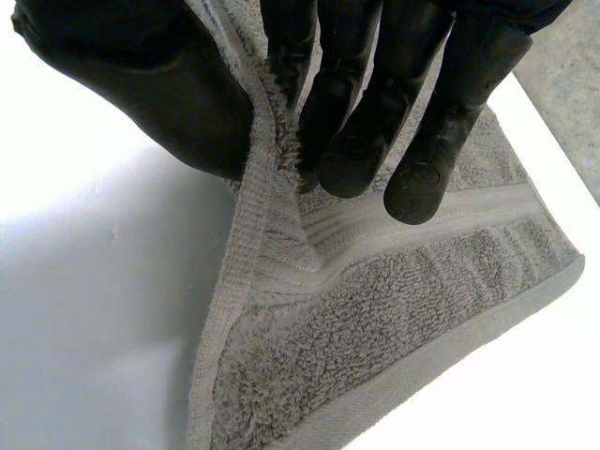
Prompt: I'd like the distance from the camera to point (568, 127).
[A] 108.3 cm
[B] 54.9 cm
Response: [B] 54.9 cm

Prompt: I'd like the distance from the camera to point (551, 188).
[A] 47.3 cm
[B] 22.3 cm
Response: [A] 47.3 cm

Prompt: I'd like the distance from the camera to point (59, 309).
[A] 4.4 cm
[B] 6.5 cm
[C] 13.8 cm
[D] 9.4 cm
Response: [C] 13.8 cm

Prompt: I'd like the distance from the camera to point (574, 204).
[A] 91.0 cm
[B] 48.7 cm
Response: [B] 48.7 cm

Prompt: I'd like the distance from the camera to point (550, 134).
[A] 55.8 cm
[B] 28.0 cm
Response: [A] 55.8 cm

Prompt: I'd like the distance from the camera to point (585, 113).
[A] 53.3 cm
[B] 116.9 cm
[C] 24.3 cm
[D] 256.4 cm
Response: [A] 53.3 cm

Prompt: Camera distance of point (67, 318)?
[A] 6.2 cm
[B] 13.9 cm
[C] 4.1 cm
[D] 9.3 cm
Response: [B] 13.9 cm

